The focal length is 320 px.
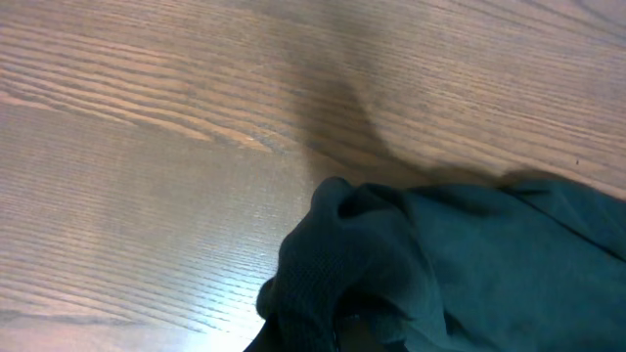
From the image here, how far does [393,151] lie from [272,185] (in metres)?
0.128

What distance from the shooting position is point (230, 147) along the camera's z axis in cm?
31.5

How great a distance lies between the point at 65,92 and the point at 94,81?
3.0 centimetres

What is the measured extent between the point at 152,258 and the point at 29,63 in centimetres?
22.9

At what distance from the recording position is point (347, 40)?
33.4 cm

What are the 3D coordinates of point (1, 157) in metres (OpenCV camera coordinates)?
(-0.299, -0.018, 0.300)

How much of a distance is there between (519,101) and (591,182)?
114 mm

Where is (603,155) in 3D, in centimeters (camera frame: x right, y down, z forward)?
(31.0, -2.2, 33.8)

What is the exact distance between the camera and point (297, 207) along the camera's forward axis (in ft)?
1.028

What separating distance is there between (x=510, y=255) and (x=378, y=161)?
5.96 inches

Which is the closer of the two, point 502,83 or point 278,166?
point 278,166

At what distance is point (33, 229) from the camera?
0.296 m

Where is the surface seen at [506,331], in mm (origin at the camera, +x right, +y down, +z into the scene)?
(176, 144, 290)

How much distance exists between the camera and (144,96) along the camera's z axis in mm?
315

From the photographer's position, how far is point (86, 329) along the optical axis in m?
0.290

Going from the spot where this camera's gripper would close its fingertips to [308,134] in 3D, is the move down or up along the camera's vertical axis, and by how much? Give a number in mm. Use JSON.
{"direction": "up", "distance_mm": 76}

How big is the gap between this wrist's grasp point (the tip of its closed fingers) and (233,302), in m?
0.236

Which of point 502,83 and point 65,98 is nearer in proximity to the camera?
point 65,98

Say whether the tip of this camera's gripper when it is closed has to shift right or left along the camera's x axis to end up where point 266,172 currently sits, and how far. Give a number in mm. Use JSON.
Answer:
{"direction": "left", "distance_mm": 47}

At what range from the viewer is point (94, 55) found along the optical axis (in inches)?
12.44

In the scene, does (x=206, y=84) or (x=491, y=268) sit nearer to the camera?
(x=491, y=268)

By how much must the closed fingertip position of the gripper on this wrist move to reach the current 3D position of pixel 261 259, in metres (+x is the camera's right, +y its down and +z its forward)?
(-0.051, 0.047, 0.211)

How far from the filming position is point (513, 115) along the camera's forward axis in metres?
0.336

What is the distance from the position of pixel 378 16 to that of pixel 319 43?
0.234 ft

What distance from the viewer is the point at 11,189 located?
29.8 cm
